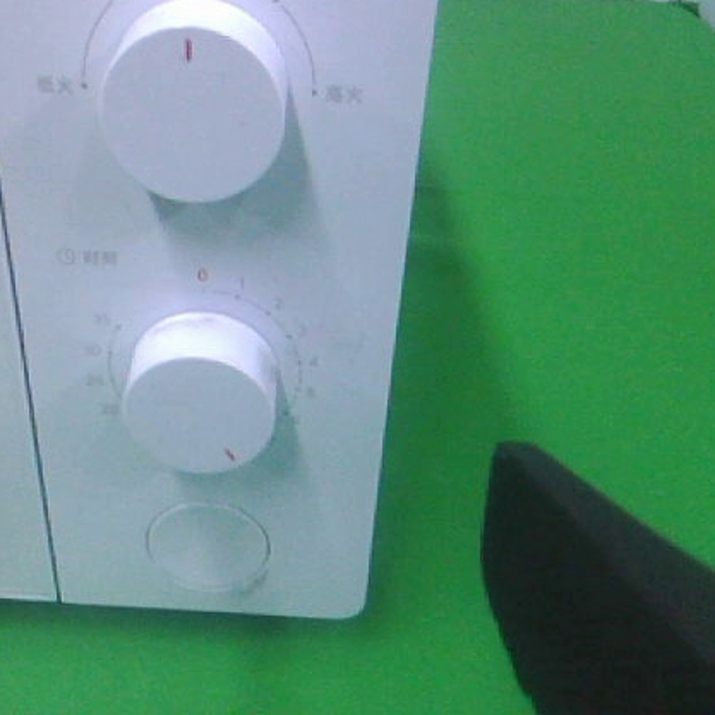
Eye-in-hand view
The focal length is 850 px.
Q1. If a horizontal line swept down the image from its top edge, which would it touch first, the round button at (x=211, y=547) or the white round plastic knob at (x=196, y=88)?
A1. The white round plastic knob.

Q2. Treated as a south-up map, would the white round plastic knob lie to the north of the round button at (x=211, y=547)?
A2. No.

Q3. Compared with the round button at (x=211, y=547), does the white round plastic knob need the focus ring turned more toward minimum focus?
A3. Yes.

